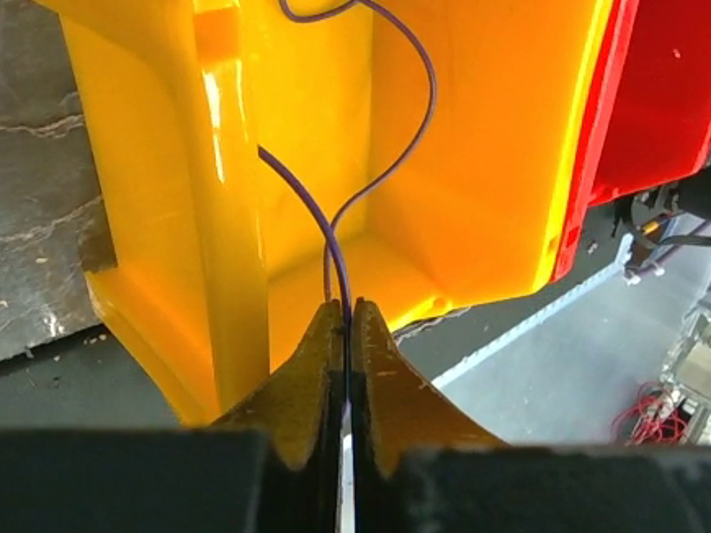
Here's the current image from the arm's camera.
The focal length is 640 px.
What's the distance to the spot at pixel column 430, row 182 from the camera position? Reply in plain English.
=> The z-distance from the camera to the spot at pixel column 430, row 182 is 21.7 cm.
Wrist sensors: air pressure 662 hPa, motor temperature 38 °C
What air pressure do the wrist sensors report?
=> The reported air pressure is 662 hPa.
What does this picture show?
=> A gripper's jaws are around a thin purple wire in front of a yellow plastic bin, with a red bin beside it and a tangle of red wire in the background.
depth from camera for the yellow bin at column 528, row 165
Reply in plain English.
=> The camera sees the yellow bin at column 528, row 165 at a depth of 18.4 cm.
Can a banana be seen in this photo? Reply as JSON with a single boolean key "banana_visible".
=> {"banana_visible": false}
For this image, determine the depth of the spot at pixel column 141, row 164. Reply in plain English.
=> The spot at pixel column 141, row 164 has a depth from the camera of 14.0 cm.
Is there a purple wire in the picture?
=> Yes, a purple wire is in view.
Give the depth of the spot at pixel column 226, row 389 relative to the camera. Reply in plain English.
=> From the viewpoint of this photo, the spot at pixel column 226, row 389 is 12.4 cm away.
